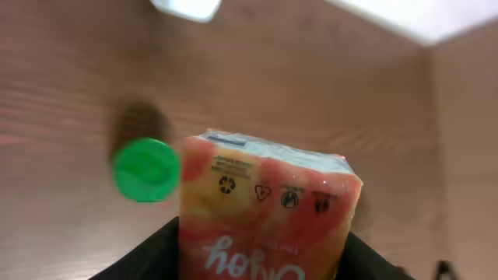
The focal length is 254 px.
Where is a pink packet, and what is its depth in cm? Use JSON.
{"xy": [268, 203], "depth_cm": 7.2}
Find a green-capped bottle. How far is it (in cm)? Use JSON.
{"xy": [146, 170], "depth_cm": 25.2}
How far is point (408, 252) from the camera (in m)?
0.61
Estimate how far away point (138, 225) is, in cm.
31.7
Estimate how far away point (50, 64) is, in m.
0.29
